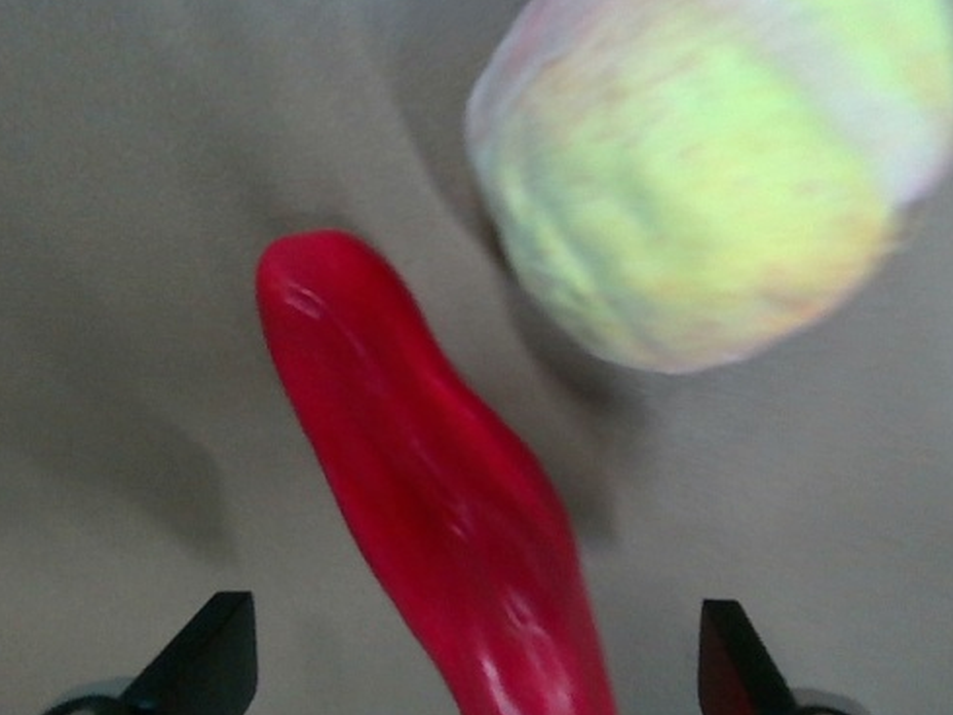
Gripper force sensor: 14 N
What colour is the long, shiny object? The long, shiny object is red.
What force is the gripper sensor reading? The gripper force sensor reads 14 N.
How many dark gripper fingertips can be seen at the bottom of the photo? Two fingertips
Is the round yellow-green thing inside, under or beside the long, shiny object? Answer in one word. Beside
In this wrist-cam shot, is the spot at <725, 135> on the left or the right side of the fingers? right
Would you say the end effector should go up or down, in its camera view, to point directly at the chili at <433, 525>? up
